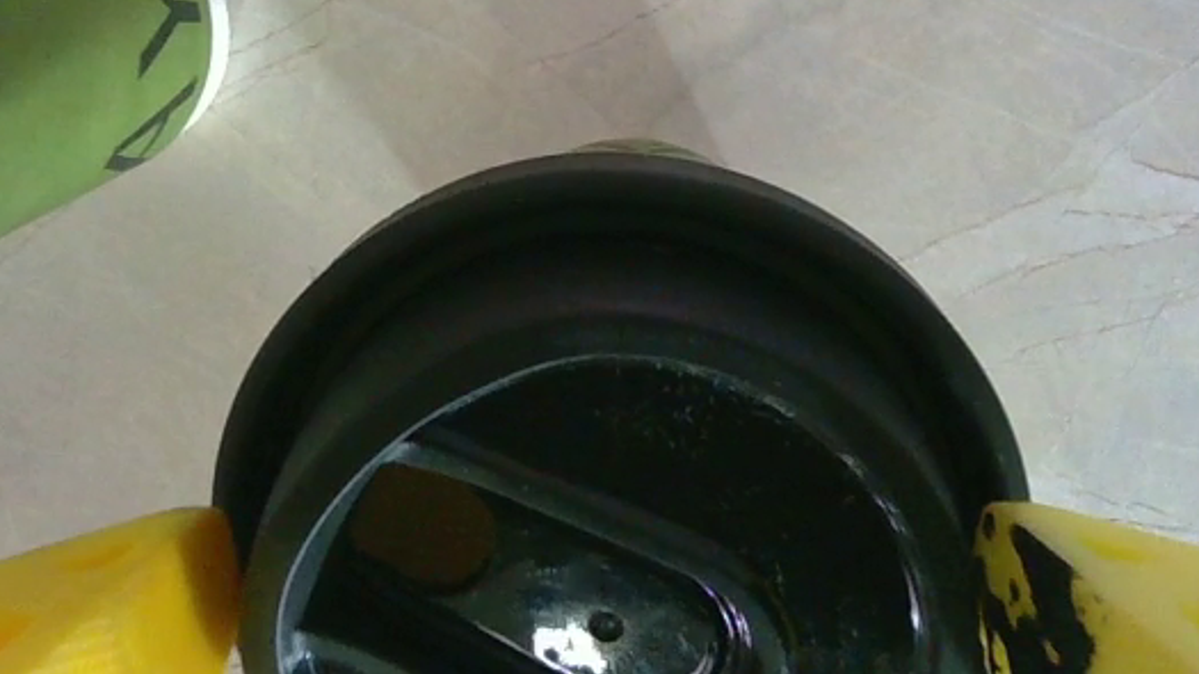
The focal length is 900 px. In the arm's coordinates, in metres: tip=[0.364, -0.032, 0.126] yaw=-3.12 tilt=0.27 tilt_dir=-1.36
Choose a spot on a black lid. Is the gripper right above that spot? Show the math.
Black lid: pixel (622, 467)
Where the gripper would land: (602, 551)
Offset right in the image ≈ 0.002 m
Offset up in the image ≈ 0.012 m
Image right, in the arm's axes = (cos(yaw), sin(yaw)) = (cos(-3.12), sin(-3.12)) = (-1.000, -0.022)
Image up, in the arm's axes = (-sin(yaw), cos(yaw)) = (0.022, -1.000)
Move = offset right × image right + offset up × image up = 0.002 × (-1.000, -0.022) + 0.012 × (0.022, -1.000) = (-0.002, -0.012) m
New position = tip + move = (0.364, -0.032) + (-0.002, -0.012) = (0.362, -0.044) m
Distance to move = √((-0.002)² + (-0.012)²) = 0.012 m
Lined up (within 0.02 m)? 0.012 < 0.02, so yes
